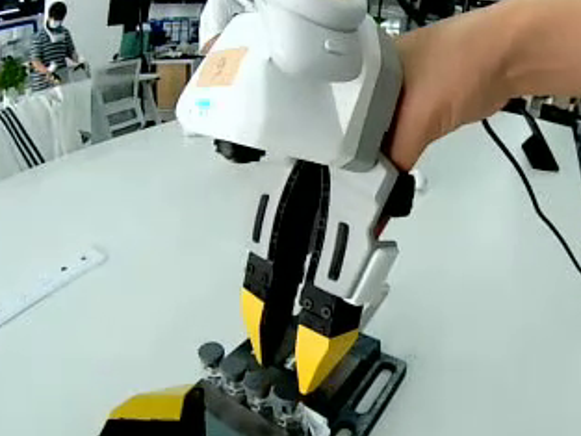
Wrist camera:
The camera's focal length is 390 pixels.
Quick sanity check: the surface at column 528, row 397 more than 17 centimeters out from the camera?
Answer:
yes
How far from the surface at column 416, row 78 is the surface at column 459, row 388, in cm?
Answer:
25.0
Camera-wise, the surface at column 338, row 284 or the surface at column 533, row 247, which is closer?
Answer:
surface at column 338, row 284
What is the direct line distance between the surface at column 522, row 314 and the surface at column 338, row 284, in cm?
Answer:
28.8
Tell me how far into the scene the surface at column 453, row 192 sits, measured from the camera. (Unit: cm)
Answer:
66.0
